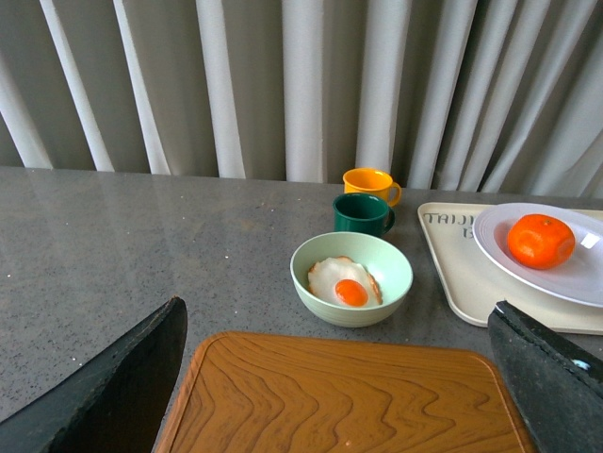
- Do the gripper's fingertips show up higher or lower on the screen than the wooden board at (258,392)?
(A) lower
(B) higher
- B
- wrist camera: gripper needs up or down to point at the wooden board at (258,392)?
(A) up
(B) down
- B
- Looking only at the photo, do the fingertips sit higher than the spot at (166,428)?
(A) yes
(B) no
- A
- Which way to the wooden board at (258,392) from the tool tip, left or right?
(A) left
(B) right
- A
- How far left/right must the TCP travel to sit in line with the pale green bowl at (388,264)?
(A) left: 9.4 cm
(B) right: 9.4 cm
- B
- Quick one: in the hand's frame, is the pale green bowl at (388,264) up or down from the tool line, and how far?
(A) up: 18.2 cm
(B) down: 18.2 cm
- B
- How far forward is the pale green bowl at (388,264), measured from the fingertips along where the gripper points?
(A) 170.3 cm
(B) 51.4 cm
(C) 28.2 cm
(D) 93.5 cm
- C
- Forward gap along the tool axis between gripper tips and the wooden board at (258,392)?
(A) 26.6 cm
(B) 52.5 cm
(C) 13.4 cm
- C
